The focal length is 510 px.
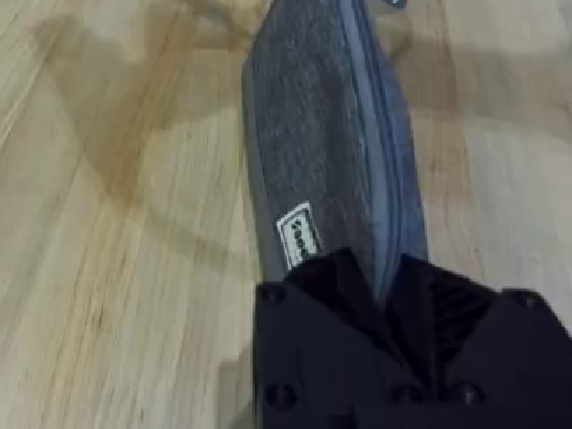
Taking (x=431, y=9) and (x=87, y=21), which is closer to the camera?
(x=87, y=21)

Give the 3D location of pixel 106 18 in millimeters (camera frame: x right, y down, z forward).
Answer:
(-125, -137, 350)

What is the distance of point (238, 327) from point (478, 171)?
178 millimetres

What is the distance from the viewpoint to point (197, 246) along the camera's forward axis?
263mm

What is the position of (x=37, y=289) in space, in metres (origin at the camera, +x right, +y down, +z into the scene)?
(-0.121, 0.037, 0.238)

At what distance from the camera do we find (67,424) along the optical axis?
208 mm

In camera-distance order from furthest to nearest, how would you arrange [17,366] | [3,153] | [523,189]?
[523,189] → [3,153] → [17,366]

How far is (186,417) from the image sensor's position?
217 mm

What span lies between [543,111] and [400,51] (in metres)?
0.103

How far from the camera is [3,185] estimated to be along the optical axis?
0.874 ft

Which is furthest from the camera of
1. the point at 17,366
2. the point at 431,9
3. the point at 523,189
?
the point at 431,9

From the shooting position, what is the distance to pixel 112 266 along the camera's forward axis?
0.820ft

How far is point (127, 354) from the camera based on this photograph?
0.228 metres

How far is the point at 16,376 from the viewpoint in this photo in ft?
0.706

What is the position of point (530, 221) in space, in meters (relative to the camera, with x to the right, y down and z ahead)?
(0.138, 0.004, 0.303)

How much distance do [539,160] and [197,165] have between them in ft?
0.690

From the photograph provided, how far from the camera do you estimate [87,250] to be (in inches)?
9.94

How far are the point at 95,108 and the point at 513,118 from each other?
0.880 feet

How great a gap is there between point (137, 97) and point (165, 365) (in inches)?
6.74

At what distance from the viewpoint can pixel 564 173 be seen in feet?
1.072

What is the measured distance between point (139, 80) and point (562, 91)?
288 mm

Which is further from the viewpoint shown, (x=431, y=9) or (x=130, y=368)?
(x=431, y=9)

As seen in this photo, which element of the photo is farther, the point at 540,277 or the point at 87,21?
the point at 87,21
